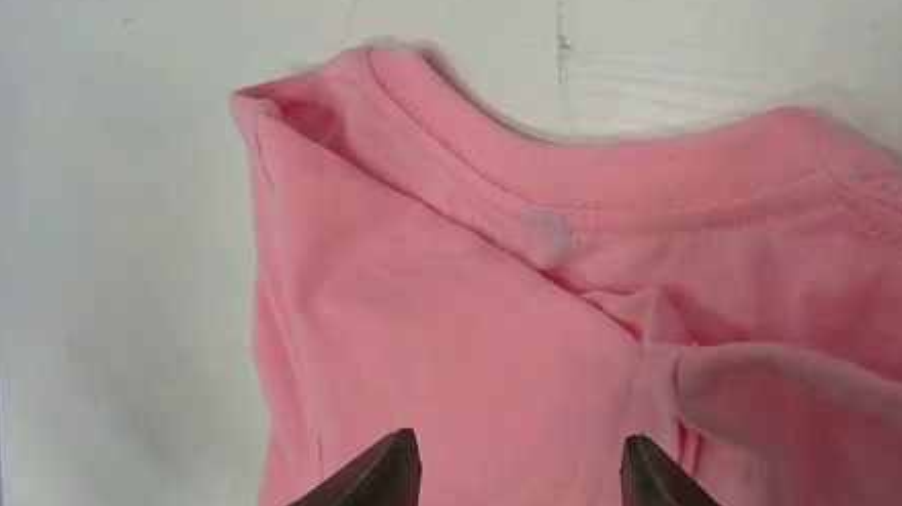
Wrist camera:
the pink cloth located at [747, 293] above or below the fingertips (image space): above
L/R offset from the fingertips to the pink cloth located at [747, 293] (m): 0.05 to the right
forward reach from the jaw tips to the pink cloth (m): 0.03
